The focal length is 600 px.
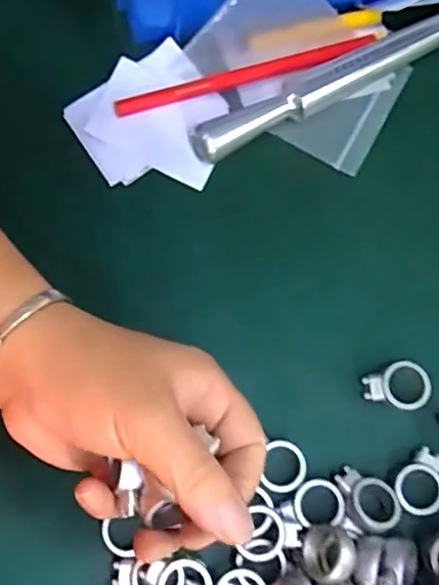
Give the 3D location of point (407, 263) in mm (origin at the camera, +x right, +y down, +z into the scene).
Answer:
(102, -14, 345)

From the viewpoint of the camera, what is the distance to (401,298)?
0.339 meters

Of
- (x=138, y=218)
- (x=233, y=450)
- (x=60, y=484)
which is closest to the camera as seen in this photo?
(x=233, y=450)

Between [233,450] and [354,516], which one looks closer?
[233,450]

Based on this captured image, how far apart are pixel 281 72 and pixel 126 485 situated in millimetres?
253

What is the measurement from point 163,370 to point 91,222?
148mm

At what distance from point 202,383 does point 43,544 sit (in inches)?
4.97

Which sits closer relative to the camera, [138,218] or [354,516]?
[354,516]

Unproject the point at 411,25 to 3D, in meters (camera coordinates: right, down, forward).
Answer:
(0.107, -0.151, 0.369)

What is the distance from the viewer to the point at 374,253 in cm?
34.5

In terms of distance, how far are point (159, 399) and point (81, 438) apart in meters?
0.033

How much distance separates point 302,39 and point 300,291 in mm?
150

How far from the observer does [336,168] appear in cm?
35.7

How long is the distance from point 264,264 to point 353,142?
89 mm

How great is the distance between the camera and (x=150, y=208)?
339 mm

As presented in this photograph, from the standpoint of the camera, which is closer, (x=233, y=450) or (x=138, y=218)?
(x=233, y=450)

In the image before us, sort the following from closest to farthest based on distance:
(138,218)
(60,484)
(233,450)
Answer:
(233,450), (60,484), (138,218)

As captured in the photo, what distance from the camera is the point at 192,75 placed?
0.349 meters

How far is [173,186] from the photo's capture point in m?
0.342

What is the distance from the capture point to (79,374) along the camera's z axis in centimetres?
20.7

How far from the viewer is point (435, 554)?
29.2cm

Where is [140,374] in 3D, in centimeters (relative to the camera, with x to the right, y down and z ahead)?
(-2.9, 3.1, 21.5)

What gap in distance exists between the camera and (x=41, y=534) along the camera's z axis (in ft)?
0.917
